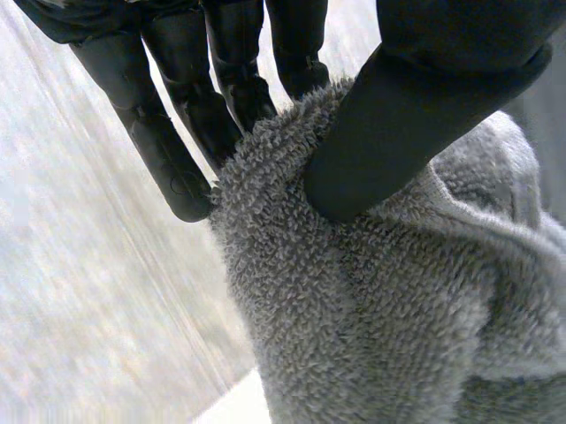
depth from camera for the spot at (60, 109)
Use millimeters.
565 mm
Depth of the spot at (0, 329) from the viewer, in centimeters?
47.2 cm
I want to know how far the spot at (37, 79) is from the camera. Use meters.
0.556 m
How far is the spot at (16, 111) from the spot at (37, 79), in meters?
0.066 m
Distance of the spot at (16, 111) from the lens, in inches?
20.9 in
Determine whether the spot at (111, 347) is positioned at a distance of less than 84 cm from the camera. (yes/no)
Yes
